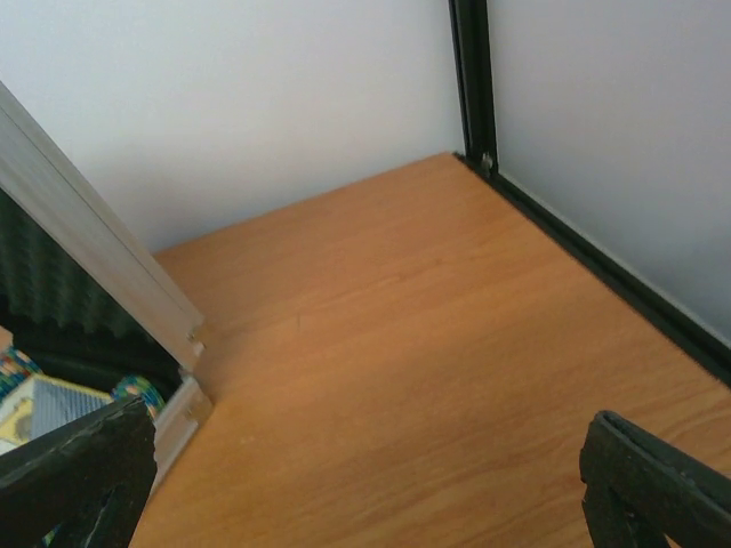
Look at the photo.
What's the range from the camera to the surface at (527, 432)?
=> The depth is 23.0 cm.
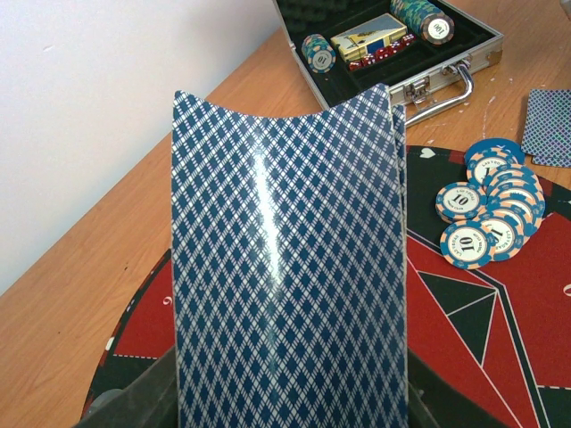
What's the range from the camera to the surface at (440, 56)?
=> The depth is 39.3 cm.
